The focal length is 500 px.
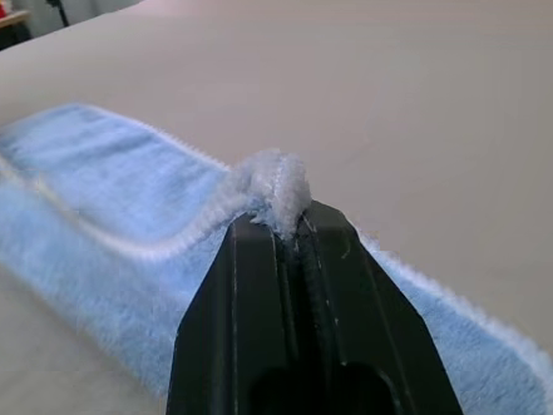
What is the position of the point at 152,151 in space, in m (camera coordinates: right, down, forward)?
(-0.085, -0.039, 0.331)

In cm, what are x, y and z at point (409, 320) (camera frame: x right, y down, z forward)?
(1.8, 1.5, 6.8)

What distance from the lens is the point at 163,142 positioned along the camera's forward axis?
0.342 metres

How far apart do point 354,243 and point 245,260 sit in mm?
17

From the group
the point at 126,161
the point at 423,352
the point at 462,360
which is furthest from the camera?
the point at 126,161

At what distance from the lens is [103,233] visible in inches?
9.59

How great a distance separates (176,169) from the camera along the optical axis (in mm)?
307

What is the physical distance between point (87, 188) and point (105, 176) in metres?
0.016

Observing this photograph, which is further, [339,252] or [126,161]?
[126,161]

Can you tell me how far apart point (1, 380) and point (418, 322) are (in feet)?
0.632

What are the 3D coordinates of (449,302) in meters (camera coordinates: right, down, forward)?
(0.066, 0.036, 0.196)

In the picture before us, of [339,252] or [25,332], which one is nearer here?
[339,252]

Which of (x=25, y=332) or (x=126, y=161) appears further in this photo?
(x=126, y=161)

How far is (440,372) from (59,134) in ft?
1.236

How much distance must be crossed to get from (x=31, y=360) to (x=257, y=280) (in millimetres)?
175

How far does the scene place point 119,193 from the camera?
28.9 centimetres

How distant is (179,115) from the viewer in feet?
1.302

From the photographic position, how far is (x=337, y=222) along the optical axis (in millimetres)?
82

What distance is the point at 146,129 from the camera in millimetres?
366

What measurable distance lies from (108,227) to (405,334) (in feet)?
0.710

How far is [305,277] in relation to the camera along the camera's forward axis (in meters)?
0.077

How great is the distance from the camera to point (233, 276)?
69 mm

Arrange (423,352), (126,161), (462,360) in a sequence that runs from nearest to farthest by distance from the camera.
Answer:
(423,352), (462,360), (126,161)
